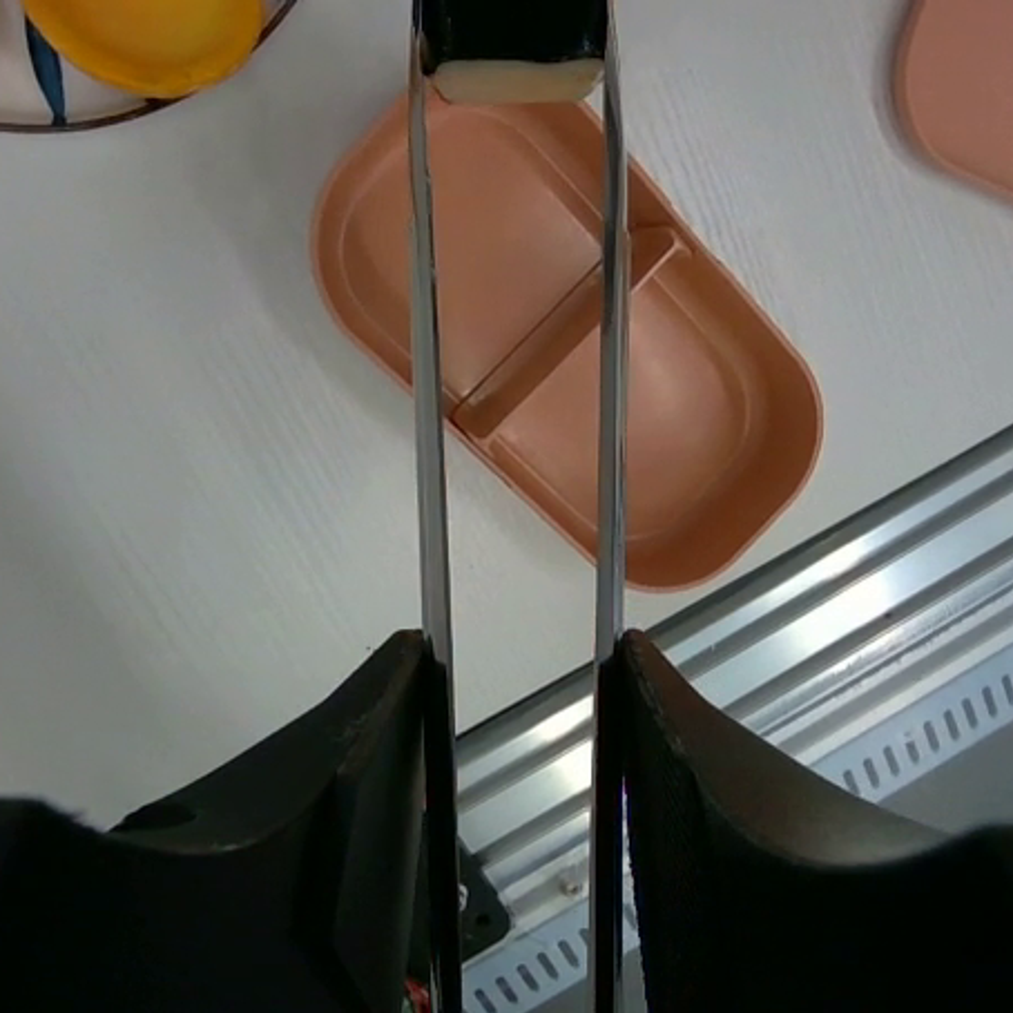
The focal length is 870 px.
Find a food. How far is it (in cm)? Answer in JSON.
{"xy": [489, 50], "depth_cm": 15.0}
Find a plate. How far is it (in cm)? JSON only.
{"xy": [27, 90], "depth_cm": 26.2}
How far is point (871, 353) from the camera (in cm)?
35.3
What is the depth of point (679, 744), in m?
0.10
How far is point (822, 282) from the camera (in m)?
0.34
